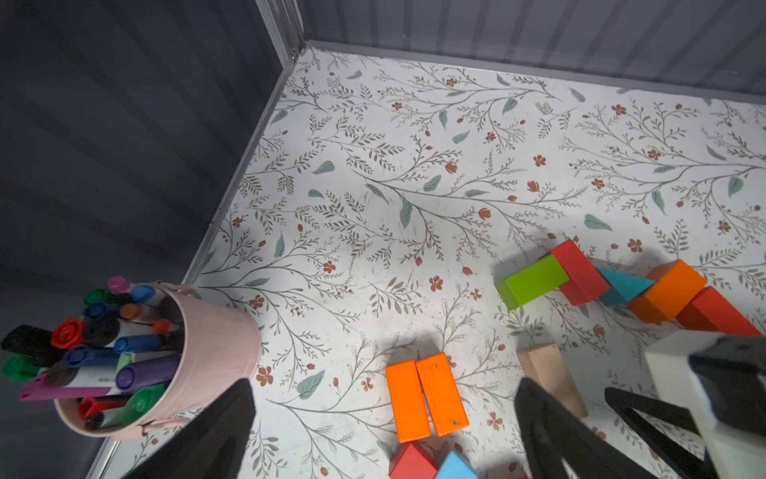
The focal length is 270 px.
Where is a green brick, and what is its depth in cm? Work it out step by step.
Position in the image: (543, 276)
Opposite edges: (503, 299), (561, 266)
Span in pixels = √((561 - 503)² + (299 - 266)²) = 67 px
Physical span ≈ 6.6 cm
Depth = focal length × physical span / span in pixels = 270 × 6.6 / 67 = 26.6 cm
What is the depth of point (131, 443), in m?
0.266
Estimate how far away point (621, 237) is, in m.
0.315
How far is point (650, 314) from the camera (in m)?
0.270
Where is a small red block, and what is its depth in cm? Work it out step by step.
Position in the image: (413, 461)
Opposite edges: (391, 460), (433, 460)
Span in pixels = 433 - 391 = 42 px
Physical span ≈ 3.6 cm
Depth = focal length × physical span / span in pixels = 270 × 3.6 / 42 = 23.1 cm
